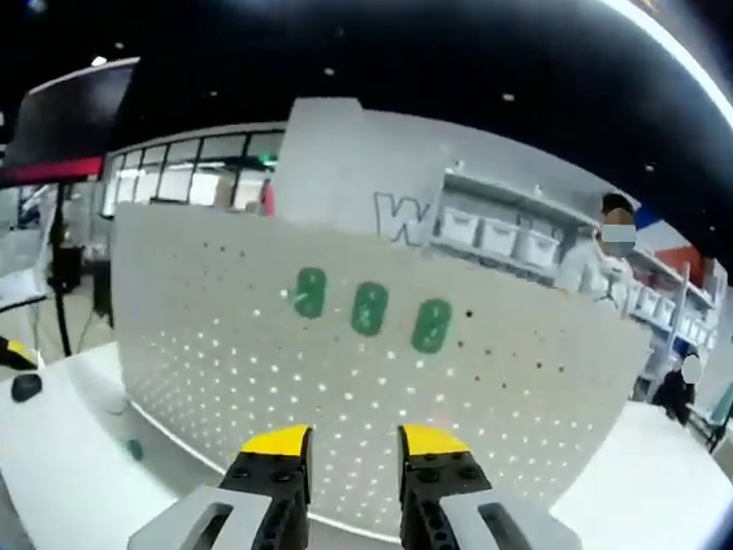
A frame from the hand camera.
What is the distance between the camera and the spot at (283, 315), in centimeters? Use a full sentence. The spot at (283, 315) has a depth from the camera of 24 cm.
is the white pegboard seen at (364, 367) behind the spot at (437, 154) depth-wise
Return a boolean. False
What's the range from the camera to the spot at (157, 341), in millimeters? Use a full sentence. The spot at (157, 341) lies at roughly 288 mm from the camera.
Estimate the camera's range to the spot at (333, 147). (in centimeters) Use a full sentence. The camera is separated from the spot at (333, 147) by 264 cm.
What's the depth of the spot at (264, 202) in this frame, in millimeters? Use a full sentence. Seen from the camera, the spot at (264, 202) lies at a depth of 2624 mm.
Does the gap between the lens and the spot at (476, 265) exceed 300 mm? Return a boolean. False
